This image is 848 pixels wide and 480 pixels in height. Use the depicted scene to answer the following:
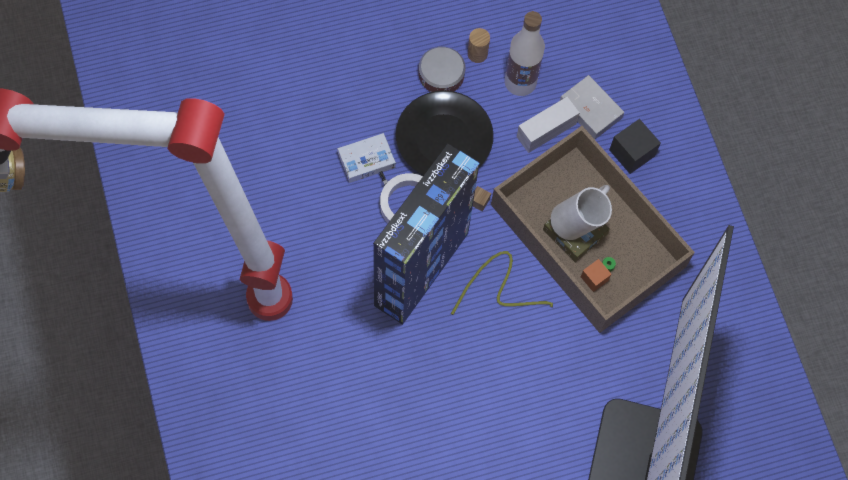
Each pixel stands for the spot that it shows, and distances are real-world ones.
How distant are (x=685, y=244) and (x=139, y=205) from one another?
955 mm

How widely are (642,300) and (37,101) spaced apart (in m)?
1.641

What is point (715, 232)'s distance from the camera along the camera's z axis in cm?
256.4

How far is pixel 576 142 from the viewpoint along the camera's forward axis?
101.84 inches

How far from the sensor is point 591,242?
2515 millimetres

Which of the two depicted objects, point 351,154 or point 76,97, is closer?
point 351,154

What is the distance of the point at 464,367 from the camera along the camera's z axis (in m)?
2.463

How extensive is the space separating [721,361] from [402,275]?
0.608 meters

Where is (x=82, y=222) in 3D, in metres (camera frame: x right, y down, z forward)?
(-0.784, -0.040, 3.318)

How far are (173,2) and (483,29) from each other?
0.583m

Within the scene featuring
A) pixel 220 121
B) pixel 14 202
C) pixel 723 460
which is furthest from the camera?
pixel 14 202

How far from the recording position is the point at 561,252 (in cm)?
253.9

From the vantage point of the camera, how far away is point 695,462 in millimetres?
2405

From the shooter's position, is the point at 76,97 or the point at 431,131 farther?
the point at 76,97

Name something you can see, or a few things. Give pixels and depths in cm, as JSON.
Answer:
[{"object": "box", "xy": [594, 107], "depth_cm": 261.3}, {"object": "can", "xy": [441, 69], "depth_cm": 262.4}]

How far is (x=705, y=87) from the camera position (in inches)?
137.27

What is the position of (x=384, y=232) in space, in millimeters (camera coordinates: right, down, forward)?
(-60, -11, 2214)

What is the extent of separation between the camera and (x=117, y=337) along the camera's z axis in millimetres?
3224
